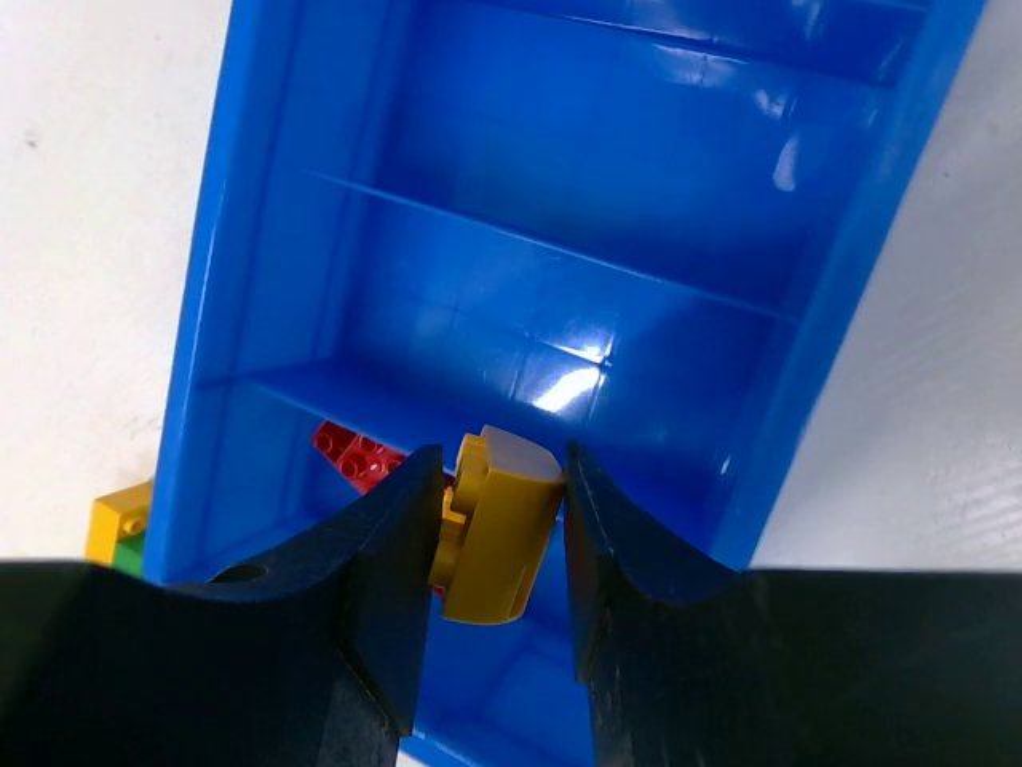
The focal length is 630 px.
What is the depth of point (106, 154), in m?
0.324
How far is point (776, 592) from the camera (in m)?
0.033
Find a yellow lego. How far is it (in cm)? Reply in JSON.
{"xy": [502, 502], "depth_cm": 12.2}
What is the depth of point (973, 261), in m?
0.209
